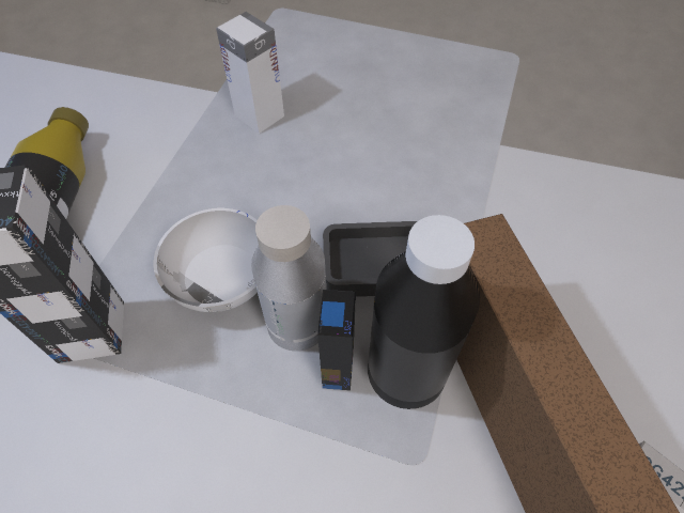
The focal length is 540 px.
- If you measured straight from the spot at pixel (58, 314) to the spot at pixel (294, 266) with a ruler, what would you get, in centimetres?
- 14.9 cm
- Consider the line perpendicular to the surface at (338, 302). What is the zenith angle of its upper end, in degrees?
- 0 deg
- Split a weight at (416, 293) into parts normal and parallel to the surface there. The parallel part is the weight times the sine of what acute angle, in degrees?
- 65 deg
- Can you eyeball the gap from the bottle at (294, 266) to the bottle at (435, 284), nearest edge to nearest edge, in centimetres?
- 3.6 cm
